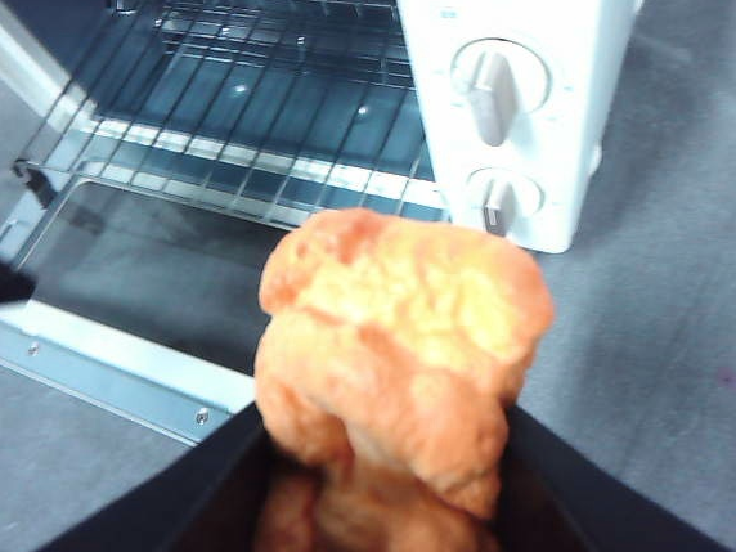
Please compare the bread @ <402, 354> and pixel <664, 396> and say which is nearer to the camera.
bread @ <402, 354>
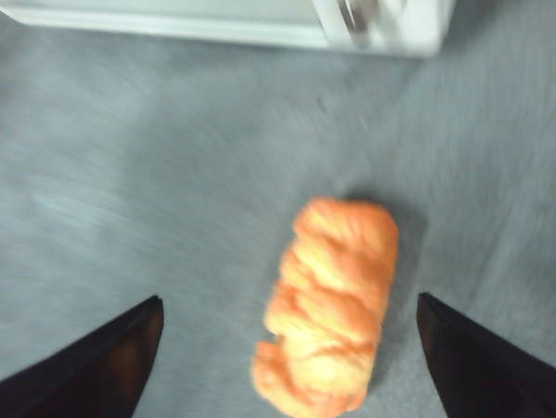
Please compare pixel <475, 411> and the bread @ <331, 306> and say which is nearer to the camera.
pixel <475, 411>
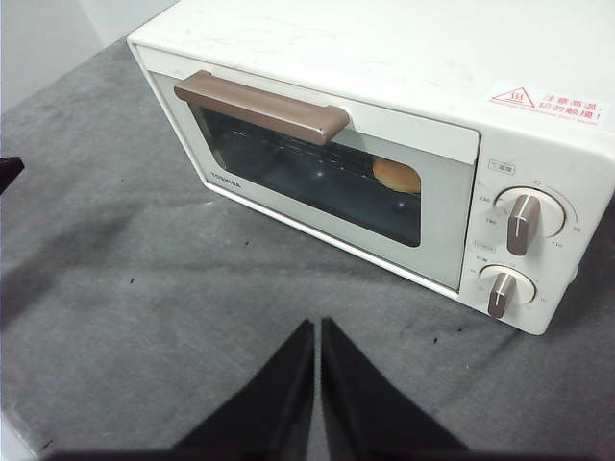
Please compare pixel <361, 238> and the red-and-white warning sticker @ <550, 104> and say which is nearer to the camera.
red-and-white warning sticker @ <550, 104>
